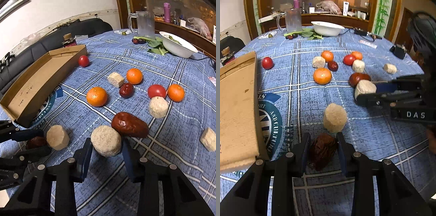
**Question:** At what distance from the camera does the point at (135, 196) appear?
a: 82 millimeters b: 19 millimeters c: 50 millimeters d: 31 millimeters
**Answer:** a

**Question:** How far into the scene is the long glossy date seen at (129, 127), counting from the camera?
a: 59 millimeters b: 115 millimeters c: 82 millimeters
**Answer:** b

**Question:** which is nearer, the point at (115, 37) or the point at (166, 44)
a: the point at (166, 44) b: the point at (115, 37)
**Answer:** a

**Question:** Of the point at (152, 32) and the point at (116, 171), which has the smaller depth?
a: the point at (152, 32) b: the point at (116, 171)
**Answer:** b

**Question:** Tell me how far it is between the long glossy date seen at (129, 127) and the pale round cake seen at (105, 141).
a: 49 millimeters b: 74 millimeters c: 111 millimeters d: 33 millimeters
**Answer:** d

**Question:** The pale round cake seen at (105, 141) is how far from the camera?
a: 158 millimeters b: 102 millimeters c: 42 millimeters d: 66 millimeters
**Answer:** b

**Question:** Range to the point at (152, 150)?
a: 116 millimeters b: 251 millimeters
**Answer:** a

